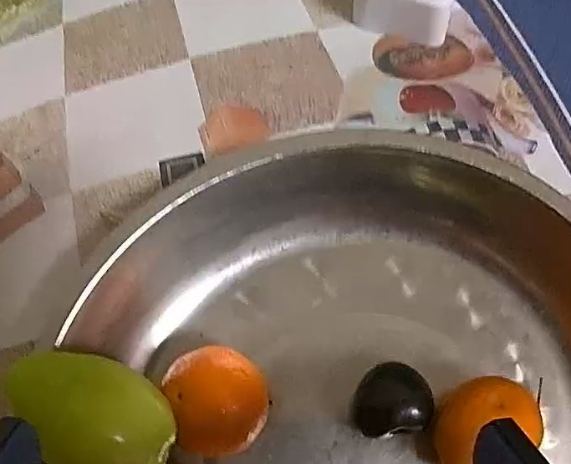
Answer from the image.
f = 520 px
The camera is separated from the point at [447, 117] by 223 mm.
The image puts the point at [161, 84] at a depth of 238 mm.
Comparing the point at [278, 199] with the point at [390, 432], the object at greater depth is the point at [278, 199].
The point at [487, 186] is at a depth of 179 mm.
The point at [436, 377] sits 177 mm from the camera.
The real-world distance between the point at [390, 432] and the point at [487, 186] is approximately 95 mm.
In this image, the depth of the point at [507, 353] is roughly 179 mm.
